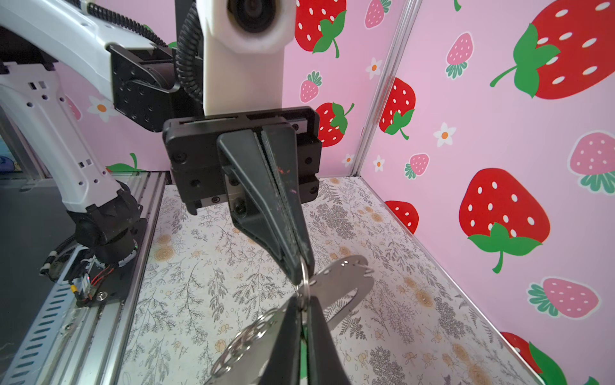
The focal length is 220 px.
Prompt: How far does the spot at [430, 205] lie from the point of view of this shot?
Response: 25.7 in

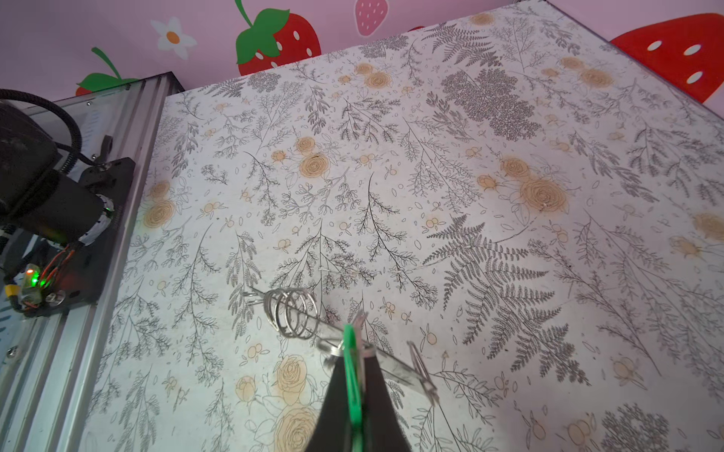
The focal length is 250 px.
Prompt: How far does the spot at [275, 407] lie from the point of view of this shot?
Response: 8.1 in

